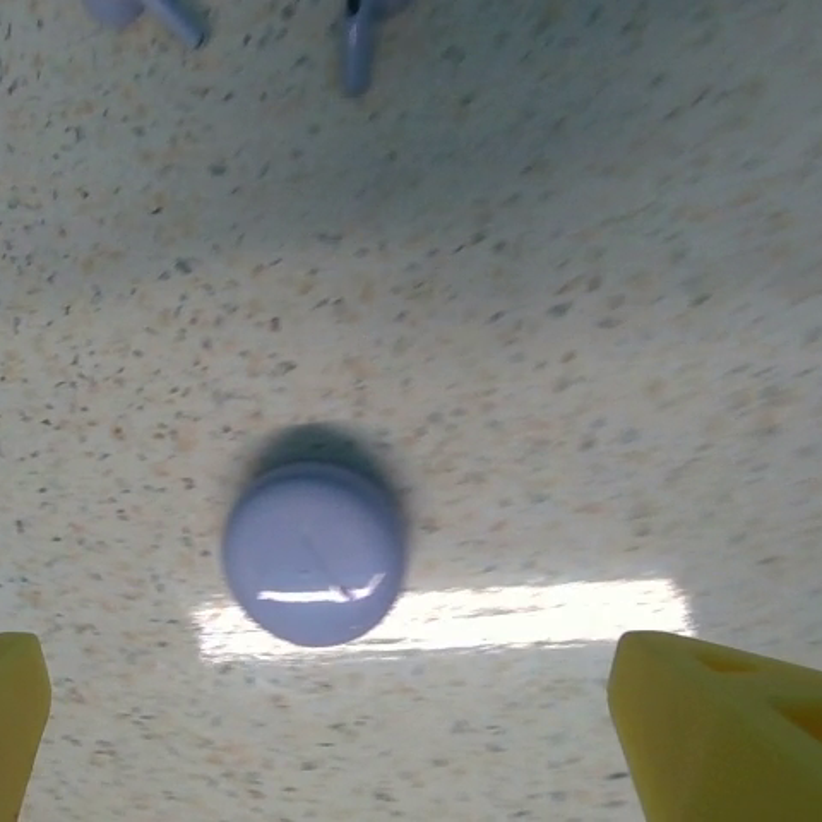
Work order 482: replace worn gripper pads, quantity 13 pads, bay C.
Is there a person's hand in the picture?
No, none is visible.
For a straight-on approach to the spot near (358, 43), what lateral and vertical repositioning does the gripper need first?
right 0.8 centimeters, up 8.2 centimeters
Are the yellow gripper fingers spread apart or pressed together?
Spread apart
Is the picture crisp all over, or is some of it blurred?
Some of it is blurred, with the floor's speckles looking smeared towards the right.
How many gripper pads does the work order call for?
13 pads
